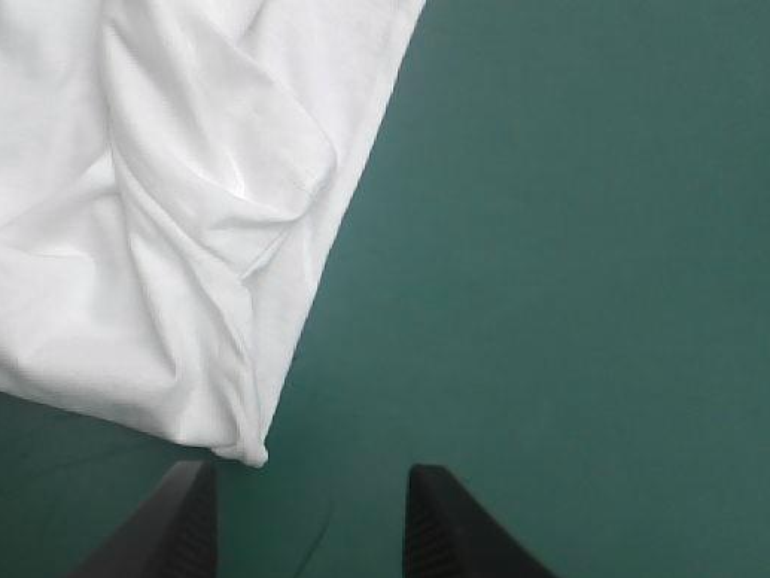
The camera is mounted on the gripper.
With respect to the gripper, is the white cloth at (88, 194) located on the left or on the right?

Left

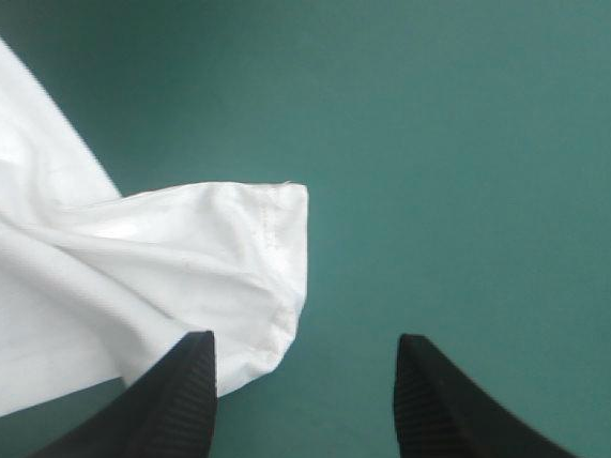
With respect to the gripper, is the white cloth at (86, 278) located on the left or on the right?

Left

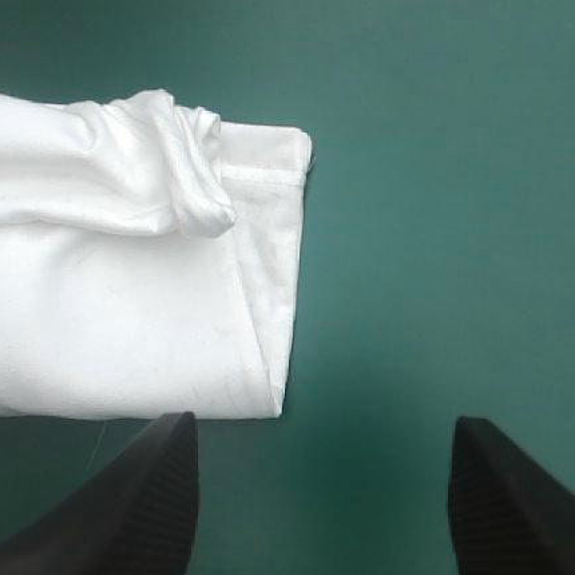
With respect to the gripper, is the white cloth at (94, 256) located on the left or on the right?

Left

